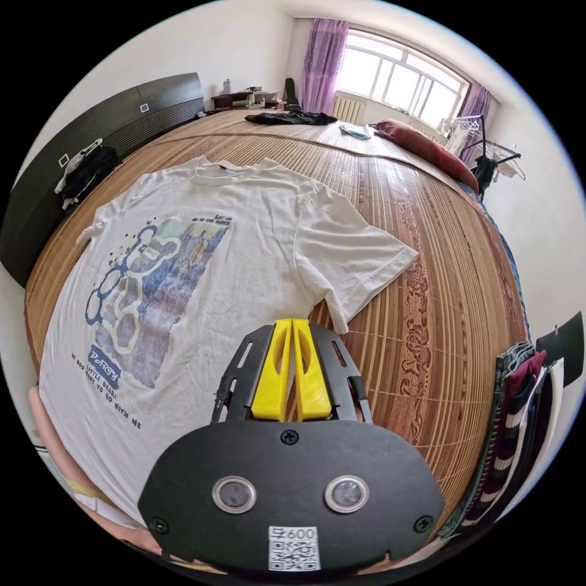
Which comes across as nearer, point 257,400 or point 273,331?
point 257,400

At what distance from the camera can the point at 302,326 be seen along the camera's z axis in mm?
108

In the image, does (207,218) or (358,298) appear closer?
(358,298)

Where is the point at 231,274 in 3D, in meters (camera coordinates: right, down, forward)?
(-0.089, -0.036, 0.230)

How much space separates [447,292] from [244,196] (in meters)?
0.41

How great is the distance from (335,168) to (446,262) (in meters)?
0.36

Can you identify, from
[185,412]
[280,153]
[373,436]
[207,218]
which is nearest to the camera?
[373,436]

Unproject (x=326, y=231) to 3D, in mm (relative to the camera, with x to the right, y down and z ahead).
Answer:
(53, -114, 266)

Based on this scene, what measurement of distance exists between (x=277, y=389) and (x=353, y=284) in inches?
7.32

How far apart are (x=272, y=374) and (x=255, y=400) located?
0.051ft

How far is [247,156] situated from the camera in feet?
1.23

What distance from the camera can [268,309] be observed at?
0.709 ft

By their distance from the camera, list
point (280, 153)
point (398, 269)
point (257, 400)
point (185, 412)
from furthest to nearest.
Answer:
point (280, 153) > point (398, 269) > point (185, 412) > point (257, 400)

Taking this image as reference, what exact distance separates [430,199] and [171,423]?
28.00 inches

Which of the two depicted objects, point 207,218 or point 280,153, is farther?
point 280,153

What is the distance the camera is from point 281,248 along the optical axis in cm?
25.4

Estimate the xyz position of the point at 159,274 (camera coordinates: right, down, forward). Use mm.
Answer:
(-212, -41, 220)

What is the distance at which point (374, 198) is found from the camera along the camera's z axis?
31.8cm

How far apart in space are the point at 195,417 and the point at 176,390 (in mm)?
40

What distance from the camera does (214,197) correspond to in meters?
0.29

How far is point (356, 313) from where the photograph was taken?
0.693 feet

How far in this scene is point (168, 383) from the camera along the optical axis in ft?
0.54

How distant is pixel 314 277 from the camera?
8.82 inches
